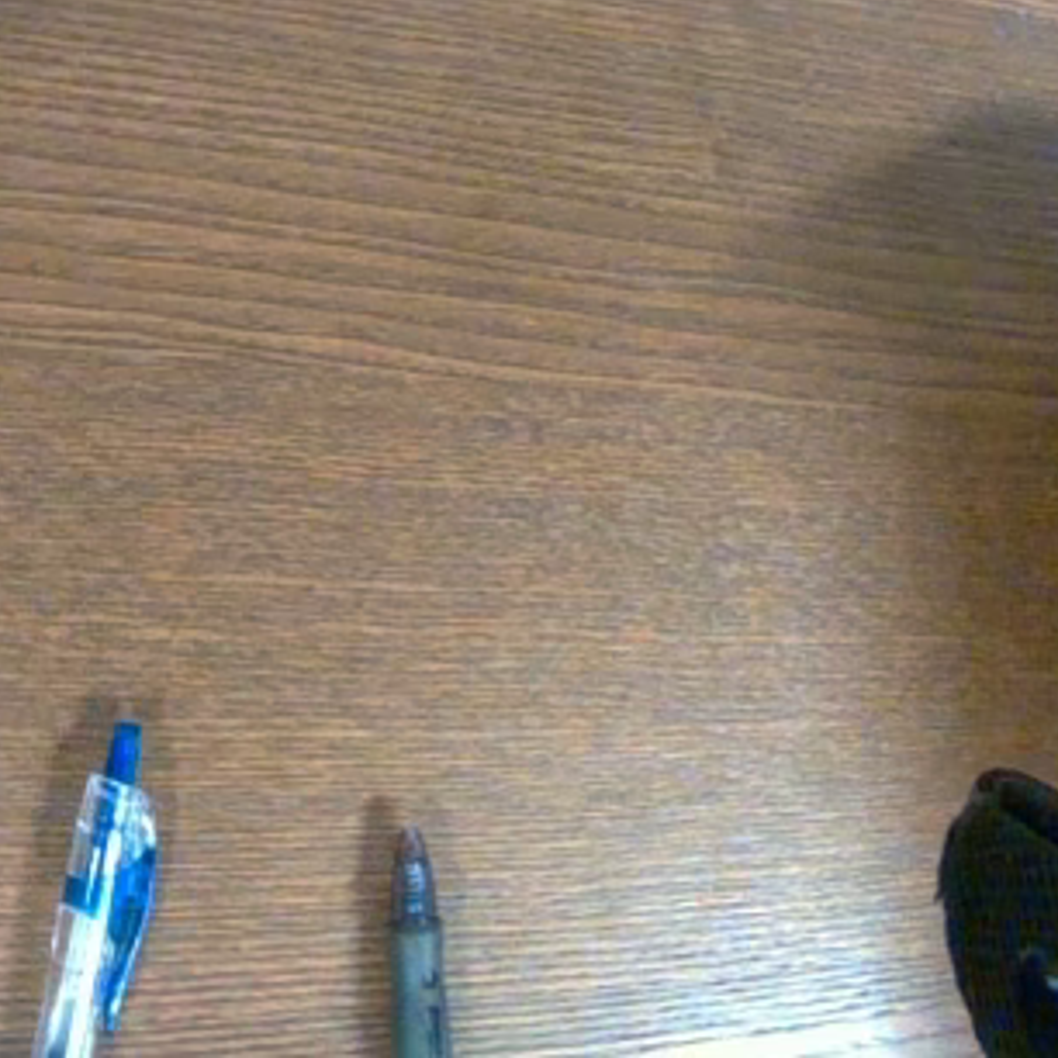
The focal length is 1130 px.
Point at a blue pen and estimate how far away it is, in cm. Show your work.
Pixel: (108, 904)
Edge pixels: (64, 886), (148, 903)
Span in the image = √((148 - 64)² + (903 - 886)²) = 86 px
Actual span ≈ 1.6 cm
Depth = focal length × actual span / span in the image = 1130 × 1.6 / 86 = 21.0 cm
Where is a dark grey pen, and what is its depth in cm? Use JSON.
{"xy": [423, 994], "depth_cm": 21.5}
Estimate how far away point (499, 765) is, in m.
0.229
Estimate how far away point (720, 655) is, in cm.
24.3
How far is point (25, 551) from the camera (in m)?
0.216
